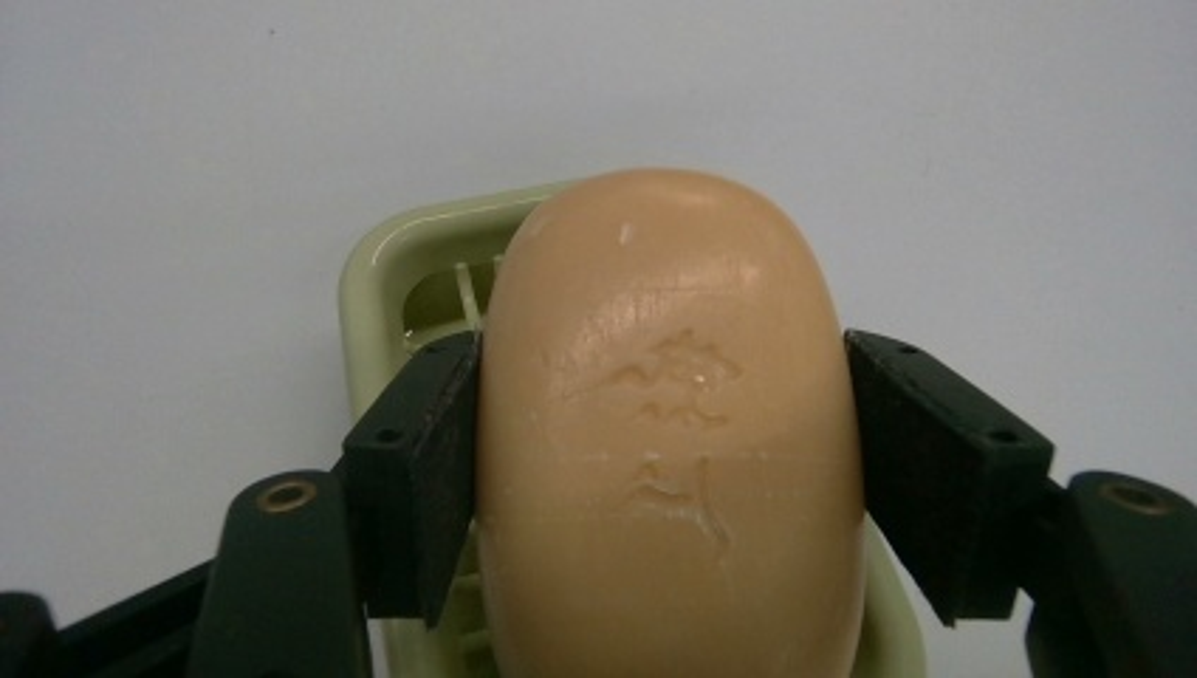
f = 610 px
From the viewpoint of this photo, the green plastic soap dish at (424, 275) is 13.3 centimetres away.
